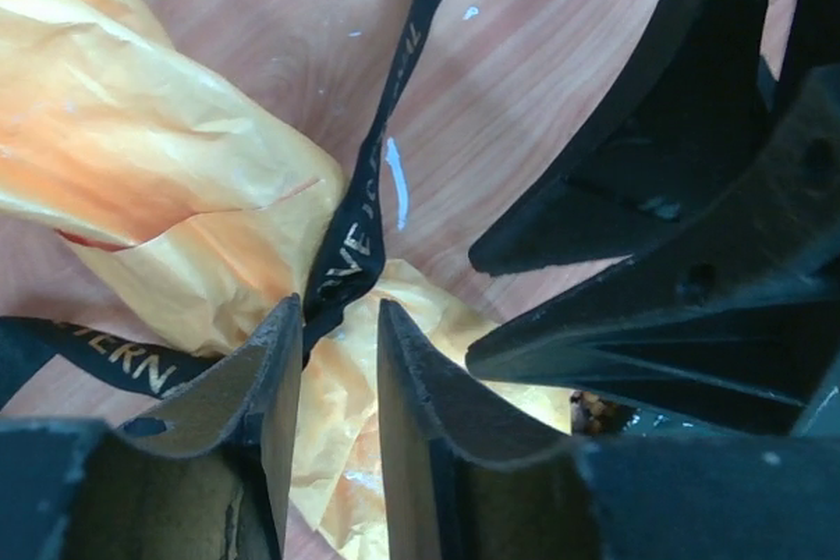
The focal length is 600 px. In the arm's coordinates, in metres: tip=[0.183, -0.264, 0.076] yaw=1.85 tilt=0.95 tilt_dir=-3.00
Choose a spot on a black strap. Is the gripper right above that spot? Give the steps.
Black strap: pixel (16, 346)
Where the gripper would land: (328, 307)
Gap right in the image ≈ -0.092 m
Gap up in the image ≈ -0.015 m
Image right, in the arm's axes = (cos(yaw), sin(yaw)) = (cos(1.85), sin(1.85)) = (-0.276, 0.961)
Image up, in the arm's axes = (-sin(yaw), cos(yaw)) = (-0.961, -0.276)
Move = gap right × image right + gap up × image up = -0.092 × (-0.276, 0.961) + (-0.015) × (-0.961, -0.276) = (0.040, -0.084) m
Target = tip + move = (0.183, -0.264) + (0.040, -0.084) = (0.223, -0.348) m
Distance to move = √(0.040² + (-0.084)²) = 0.093 m
Lined up (within 0.02 m)? 0.093 ≥ 0.02, so no
